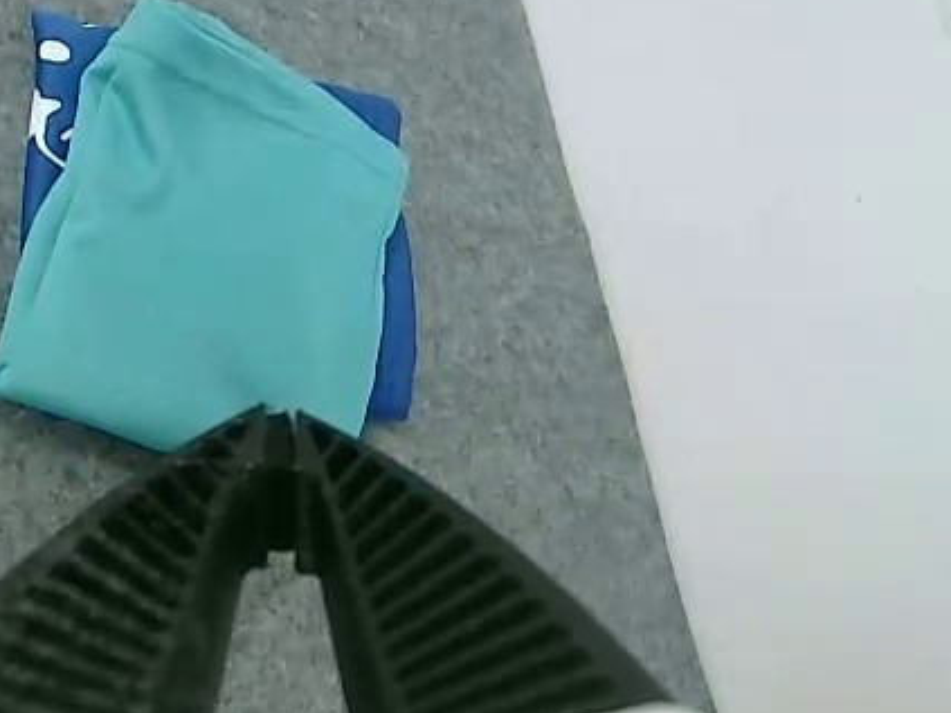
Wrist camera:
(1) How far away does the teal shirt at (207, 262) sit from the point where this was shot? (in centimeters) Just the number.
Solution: 38.1
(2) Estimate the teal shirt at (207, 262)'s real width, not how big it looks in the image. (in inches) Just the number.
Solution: 5.5
